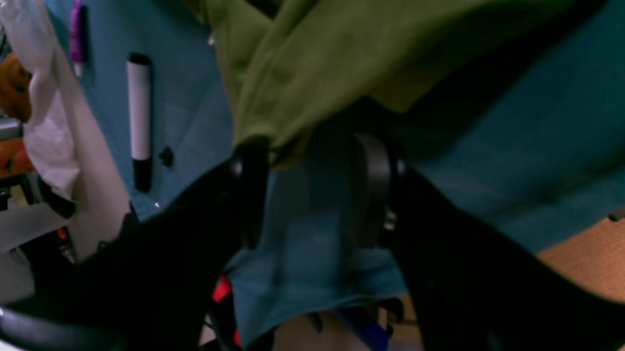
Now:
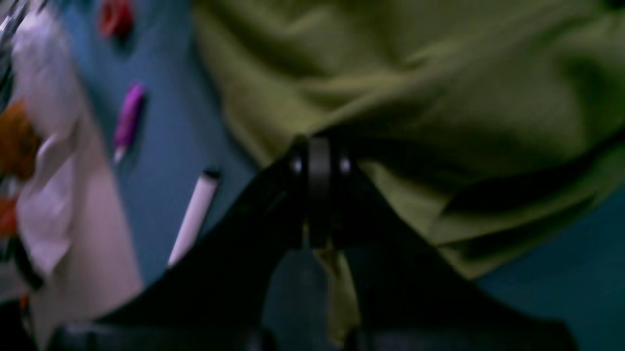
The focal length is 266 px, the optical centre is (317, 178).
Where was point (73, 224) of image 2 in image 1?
[77, 152]
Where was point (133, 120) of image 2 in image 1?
[80, 31]
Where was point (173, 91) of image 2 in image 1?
out of view
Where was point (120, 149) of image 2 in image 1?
[77, 62]
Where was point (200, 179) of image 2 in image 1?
[129, 67]
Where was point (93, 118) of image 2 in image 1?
[62, 46]
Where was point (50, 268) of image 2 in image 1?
[66, 188]
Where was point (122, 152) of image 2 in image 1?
[80, 65]
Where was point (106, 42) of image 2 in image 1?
out of view
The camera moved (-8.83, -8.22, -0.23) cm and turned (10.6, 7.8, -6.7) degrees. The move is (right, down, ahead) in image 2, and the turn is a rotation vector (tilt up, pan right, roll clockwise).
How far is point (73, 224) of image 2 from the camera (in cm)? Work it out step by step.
Match in image 1: (77, 152)
Lens distortion: small
With the camera's turn undone = (77, 152) rotated by (-10.6, -7.8, 6.7) degrees = (8, 167)
Shift in x = 8 − 73 = -65 px
Pixels from centre = 8 − 317 = -309 px
Depth = (focal length × move right − pixels from centre × move ahead) / shift = (266 × (-8.83) − (-309) × (-0.23)) / (-65) = (-2348.78 − 71.07) / (-65) = -2419.85 / (-65) = 37.2 cm
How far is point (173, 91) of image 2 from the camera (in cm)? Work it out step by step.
Match in image 1: out of view, so can't triangulate
Depth by eye ≈ 26.9 cm
